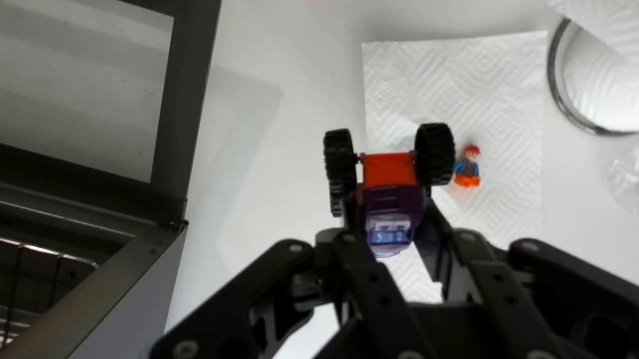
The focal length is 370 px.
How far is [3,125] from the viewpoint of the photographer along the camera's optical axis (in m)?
0.28

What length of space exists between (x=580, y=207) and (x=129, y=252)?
0.37 metres

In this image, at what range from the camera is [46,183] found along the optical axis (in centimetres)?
27.9

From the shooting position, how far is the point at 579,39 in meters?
0.30

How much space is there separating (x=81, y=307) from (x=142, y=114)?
13.5 cm

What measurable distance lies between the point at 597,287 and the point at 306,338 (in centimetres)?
28.0

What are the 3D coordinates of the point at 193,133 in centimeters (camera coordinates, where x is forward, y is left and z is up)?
(26.2, 9.2, 3.5)

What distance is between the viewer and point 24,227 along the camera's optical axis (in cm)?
25.9

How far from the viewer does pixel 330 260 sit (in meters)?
0.12

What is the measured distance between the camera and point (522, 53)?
11.82 inches

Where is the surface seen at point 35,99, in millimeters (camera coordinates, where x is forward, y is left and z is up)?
(266, 208, 60)

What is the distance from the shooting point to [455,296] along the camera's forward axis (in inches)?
4.73

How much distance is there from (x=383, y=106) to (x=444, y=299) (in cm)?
19.3

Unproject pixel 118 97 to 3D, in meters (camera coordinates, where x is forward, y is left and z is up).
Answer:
(0.257, 0.143, 0.059)

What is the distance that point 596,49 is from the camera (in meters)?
0.28

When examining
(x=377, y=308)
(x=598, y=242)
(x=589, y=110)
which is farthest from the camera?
(x=598, y=242)

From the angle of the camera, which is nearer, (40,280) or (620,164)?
(40,280)

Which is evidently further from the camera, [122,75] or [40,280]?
[40,280]

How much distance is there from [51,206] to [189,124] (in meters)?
0.12

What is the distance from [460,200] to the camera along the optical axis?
31.9 centimetres

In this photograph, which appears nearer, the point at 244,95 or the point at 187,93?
the point at 187,93

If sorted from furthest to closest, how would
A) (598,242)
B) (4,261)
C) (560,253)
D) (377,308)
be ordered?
(598,242), (4,261), (560,253), (377,308)

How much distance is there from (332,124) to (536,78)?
17.3cm
